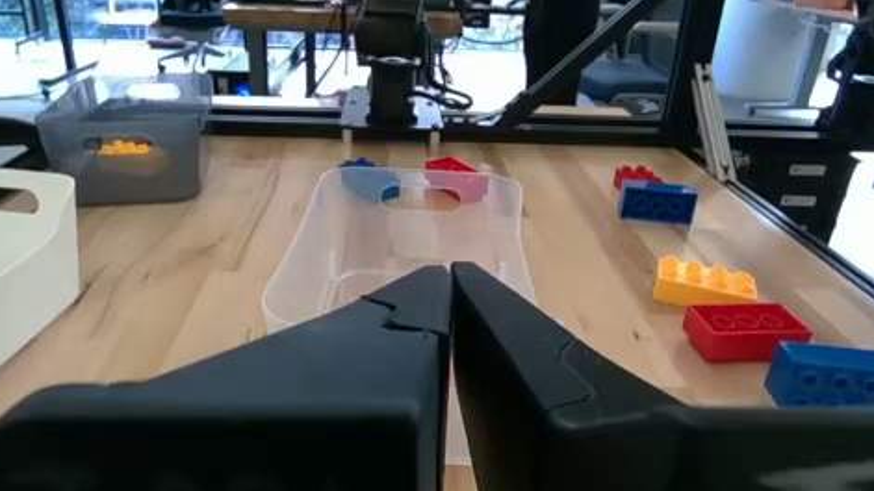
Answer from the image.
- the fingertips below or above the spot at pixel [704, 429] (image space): Above.
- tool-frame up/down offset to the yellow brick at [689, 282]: 0.159 m down.
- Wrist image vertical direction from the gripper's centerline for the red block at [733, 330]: Down.
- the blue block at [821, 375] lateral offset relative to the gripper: 0.230 m right.
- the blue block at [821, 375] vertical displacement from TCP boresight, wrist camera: 0.159 m down.
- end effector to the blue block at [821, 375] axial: 0.181 m.
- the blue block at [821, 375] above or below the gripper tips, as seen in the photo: Below.
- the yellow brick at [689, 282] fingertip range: 0.386 m.
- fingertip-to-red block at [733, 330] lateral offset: 0.204 m right.
